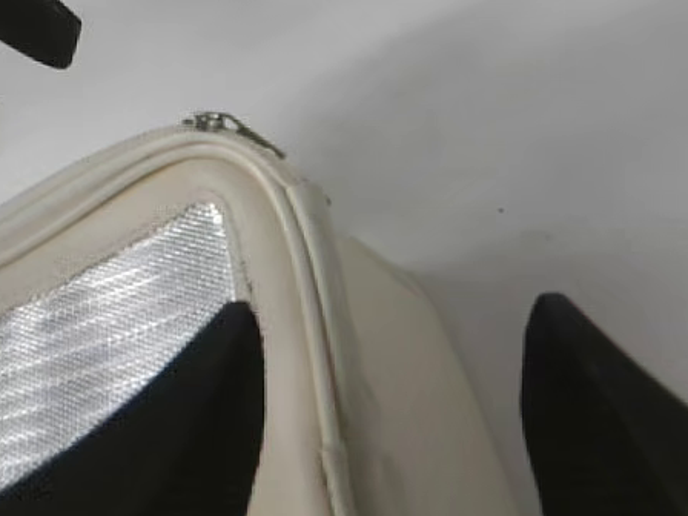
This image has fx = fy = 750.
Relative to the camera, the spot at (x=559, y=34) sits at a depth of 0.295 m.
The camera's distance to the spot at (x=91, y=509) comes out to 0.072 m.
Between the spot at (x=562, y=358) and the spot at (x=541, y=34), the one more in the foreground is the spot at (x=562, y=358).
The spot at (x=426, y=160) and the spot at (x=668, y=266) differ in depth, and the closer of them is the spot at (x=668, y=266).
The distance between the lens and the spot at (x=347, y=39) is 0.336 m.
